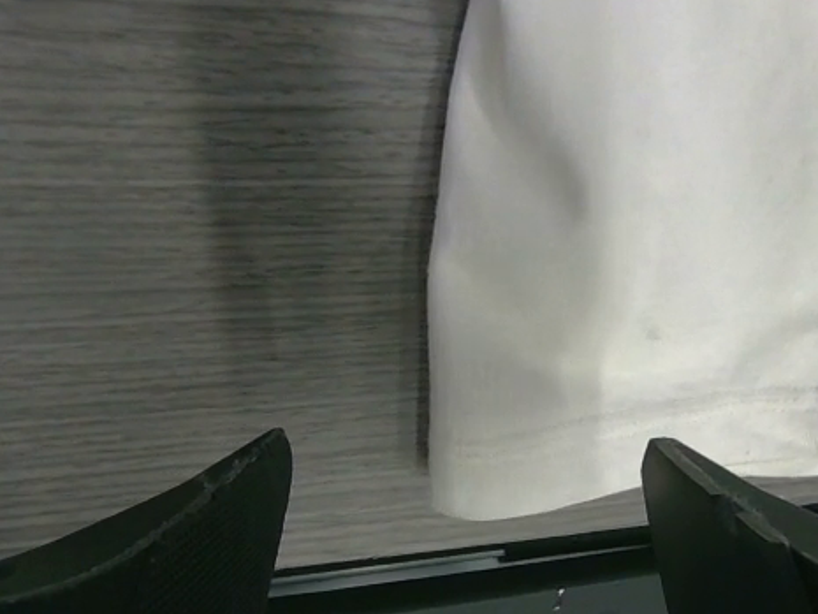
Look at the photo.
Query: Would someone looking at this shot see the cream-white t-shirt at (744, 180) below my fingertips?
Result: No.
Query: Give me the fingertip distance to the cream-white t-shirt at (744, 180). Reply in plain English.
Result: Roughly 9.1 cm.
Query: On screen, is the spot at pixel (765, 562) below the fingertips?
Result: Yes.
